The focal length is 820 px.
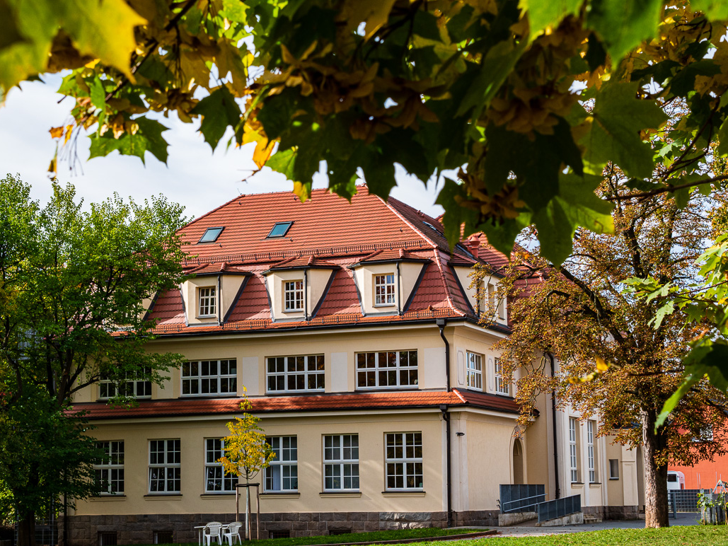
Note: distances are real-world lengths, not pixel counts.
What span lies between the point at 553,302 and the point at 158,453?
1633cm

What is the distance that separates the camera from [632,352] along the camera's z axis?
21.5 m

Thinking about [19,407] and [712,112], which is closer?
[712,112]

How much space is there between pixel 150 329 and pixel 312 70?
30914mm

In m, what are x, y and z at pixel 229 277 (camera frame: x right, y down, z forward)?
(-5.20, 0.18, 31.71)

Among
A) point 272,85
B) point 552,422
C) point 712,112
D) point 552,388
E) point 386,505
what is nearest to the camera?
point 272,85

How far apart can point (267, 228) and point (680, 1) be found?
31604 mm

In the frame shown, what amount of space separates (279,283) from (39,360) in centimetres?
912

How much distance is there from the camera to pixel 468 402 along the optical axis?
1077 inches

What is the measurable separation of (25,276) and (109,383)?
20.3ft

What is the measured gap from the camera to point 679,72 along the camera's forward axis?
3482mm

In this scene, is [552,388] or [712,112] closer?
[712,112]

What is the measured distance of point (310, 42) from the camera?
1563 millimetres

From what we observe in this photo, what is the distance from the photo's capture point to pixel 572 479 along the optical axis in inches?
1353

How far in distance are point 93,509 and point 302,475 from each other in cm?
833

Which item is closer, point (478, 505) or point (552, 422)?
point (478, 505)

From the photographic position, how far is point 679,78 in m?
3.47

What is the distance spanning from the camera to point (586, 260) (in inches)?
894

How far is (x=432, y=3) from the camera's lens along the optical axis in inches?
70.2

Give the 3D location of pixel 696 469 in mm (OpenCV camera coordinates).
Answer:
(21540, 12763, 52992)

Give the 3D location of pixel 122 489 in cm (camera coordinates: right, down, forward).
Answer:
(-911, 813, 3088)

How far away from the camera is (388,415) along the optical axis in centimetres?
2803

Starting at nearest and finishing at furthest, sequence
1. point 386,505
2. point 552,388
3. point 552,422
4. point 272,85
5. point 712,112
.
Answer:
point 272,85
point 712,112
point 552,388
point 386,505
point 552,422
